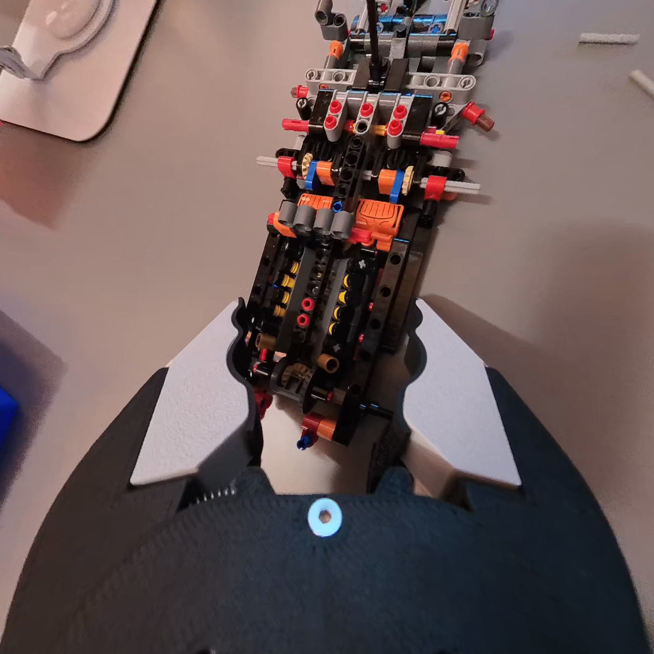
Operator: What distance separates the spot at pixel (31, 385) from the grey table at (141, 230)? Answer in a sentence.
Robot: The estimated distance from the grey table at (141, 230) to the spot at pixel (31, 385) is 0.156 m.
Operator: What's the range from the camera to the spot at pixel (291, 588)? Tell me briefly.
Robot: The depth of the spot at pixel (291, 588) is 0.041 m.
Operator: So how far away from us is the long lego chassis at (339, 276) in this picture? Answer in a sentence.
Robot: Seen from the camera, the long lego chassis at (339, 276) lies at a depth of 0.138 m.
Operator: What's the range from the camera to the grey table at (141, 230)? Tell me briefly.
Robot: The grey table at (141, 230) sits 0.208 m from the camera.
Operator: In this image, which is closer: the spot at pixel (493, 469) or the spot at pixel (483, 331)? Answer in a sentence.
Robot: For the spot at pixel (493, 469) versus the spot at pixel (483, 331), closer to the camera is the spot at pixel (493, 469).
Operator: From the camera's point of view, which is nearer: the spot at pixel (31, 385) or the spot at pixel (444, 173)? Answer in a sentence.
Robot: Of the two, the spot at pixel (31, 385) and the spot at pixel (444, 173), the one nearest the camera is the spot at pixel (444, 173).
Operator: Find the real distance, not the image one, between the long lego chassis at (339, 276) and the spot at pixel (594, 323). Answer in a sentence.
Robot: As the crow flies, the long lego chassis at (339, 276) to the spot at pixel (594, 323) is 0.121 m.
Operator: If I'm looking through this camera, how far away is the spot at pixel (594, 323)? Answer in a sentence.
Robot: Along the camera's viewing axis, the spot at pixel (594, 323) is 0.128 m out.
